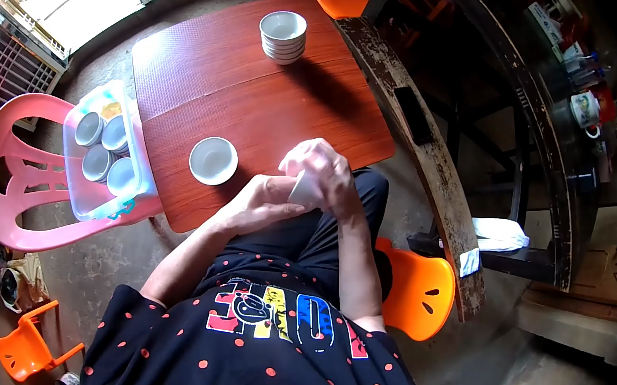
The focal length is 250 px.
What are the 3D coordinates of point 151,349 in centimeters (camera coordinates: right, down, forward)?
(-14.7, 15.2, 16.2)

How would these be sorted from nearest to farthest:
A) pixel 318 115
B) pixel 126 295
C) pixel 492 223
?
pixel 126 295
pixel 318 115
pixel 492 223

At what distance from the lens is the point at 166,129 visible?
19.70 inches

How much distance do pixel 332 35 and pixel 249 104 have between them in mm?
328

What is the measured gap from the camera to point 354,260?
371 mm

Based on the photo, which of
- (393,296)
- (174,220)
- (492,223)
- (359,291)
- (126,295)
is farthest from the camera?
(393,296)

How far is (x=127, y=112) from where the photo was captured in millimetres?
430

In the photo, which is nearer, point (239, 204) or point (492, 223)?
point (239, 204)

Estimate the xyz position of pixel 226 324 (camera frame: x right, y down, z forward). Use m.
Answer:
(-0.087, 0.145, 0.228)

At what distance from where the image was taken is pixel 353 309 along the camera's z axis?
383 mm

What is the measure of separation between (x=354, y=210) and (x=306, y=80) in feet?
1.29

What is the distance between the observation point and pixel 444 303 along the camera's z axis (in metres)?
0.64

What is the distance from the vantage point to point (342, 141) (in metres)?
0.57

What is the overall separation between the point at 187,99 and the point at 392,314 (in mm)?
943

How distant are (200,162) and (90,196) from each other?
0.35m

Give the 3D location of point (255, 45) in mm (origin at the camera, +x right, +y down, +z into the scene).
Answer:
(-128, -393, 554)

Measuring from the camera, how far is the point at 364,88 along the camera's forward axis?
0.60 metres

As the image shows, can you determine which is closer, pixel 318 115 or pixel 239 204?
pixel 239 204

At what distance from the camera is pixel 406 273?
2.610 ft

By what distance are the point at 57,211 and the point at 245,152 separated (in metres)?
1.33

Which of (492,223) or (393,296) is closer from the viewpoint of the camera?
(492,223)

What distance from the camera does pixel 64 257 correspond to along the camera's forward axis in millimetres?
809

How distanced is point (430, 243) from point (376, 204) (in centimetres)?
64.4
